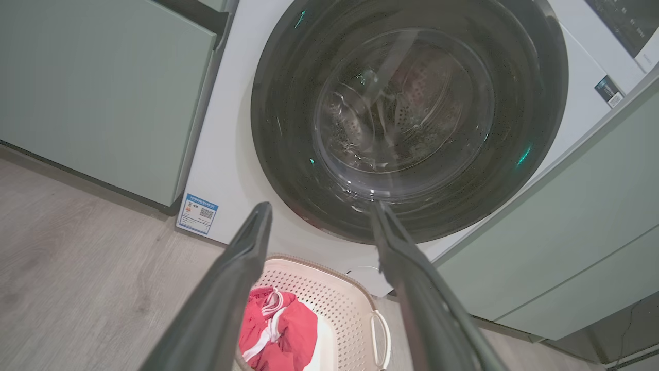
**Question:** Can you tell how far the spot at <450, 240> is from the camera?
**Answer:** 0.605 metres

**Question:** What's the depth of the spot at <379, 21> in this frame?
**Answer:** 0.345 metres

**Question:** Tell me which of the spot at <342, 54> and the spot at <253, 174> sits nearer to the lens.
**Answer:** the spot at <342, 54>

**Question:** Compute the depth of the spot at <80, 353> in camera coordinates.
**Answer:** 0.397 metres

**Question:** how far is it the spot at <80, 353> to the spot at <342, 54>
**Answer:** 0.648 metres

